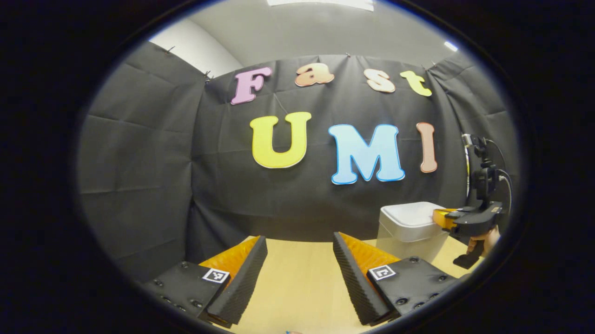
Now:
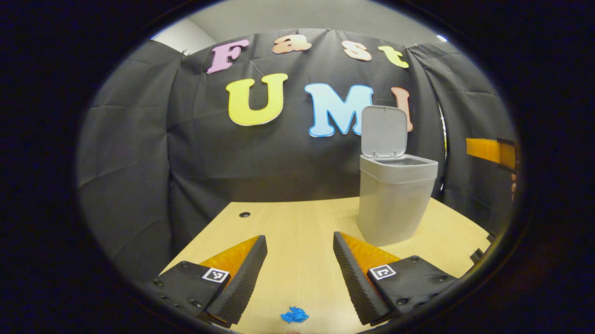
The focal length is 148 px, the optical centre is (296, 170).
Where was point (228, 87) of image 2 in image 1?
[251, 123]
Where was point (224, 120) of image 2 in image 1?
[248, 159]
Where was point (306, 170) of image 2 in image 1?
[326, 215]
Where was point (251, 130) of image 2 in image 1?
[274, 171]
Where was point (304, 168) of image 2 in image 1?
[325, 212]
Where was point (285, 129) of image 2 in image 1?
[308, 174]
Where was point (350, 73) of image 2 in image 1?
[374, 108]
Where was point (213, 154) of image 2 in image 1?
[236, 191]
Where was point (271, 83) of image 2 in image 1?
[294, 123]
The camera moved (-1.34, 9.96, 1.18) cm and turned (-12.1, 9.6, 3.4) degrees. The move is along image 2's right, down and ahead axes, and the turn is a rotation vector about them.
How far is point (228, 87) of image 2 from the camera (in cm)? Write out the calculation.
Same point in image 1: (251, 123)
Lens distortion: too large to triangulate
Estimated depth: about 67.6 cm
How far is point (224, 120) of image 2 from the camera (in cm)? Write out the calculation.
Same point in image 1: (248, 159)
Lens distortion: too large to triangulate
Estimated depth: about 73.2 cm
